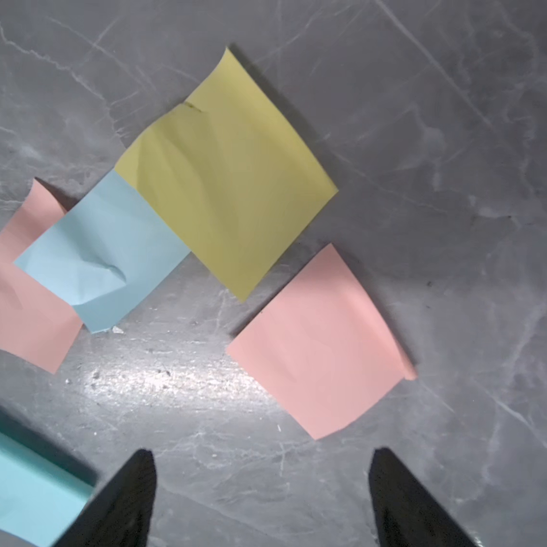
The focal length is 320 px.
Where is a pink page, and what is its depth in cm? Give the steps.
Pixel: (322, 346)
Edge pixels: (276, 294), (363, 414)
Apparent span = sqrt((363 - 276)^2 + (414 - 294)^2) = 148 px
Real span: about 7.6 cm
Distance from the camera = focal length * real span / apparent span = 320 * 7.6 / 148 = 16.4 cm
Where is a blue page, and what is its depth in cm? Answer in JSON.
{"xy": [100, 255], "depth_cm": 15.7}
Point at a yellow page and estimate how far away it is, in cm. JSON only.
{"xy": [226, 175], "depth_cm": 14.9}
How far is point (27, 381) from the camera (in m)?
0.183
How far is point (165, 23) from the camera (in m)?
0.144
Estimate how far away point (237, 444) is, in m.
0.182
